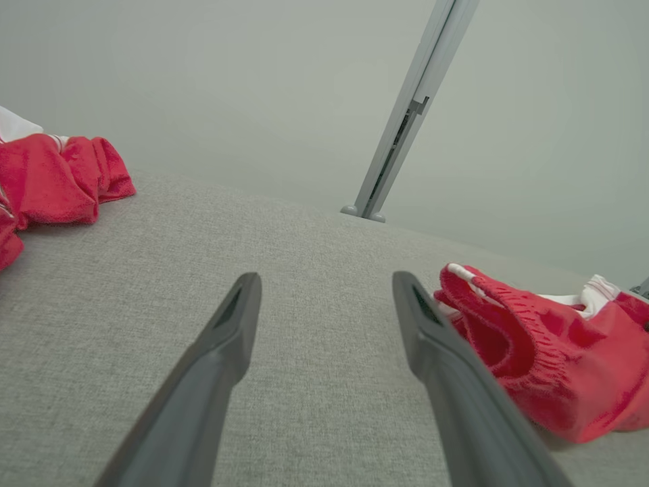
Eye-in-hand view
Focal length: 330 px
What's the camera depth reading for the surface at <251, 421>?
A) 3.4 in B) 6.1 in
B

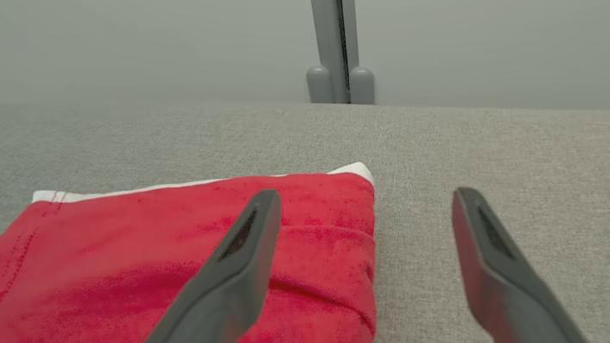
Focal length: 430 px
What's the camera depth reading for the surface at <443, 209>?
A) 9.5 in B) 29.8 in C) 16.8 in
A

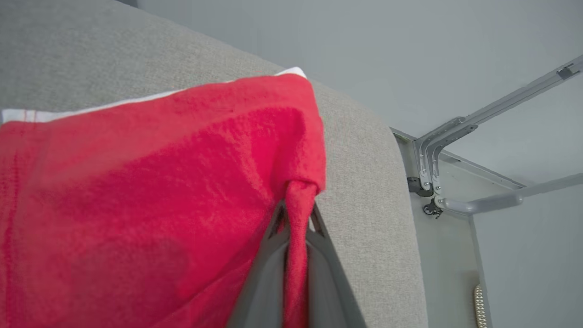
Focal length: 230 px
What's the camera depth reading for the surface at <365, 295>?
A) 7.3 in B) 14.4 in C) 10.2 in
A

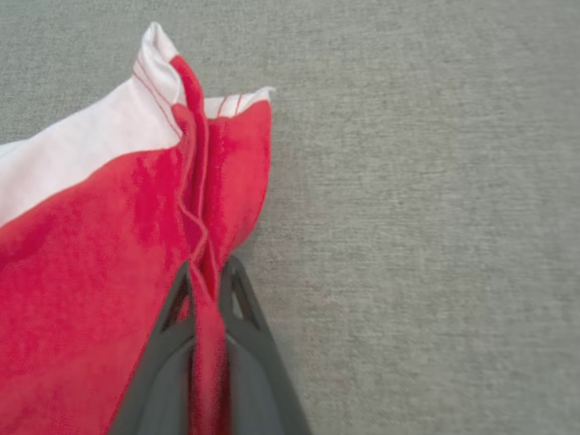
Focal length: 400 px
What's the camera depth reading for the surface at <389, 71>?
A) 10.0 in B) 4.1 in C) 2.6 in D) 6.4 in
D

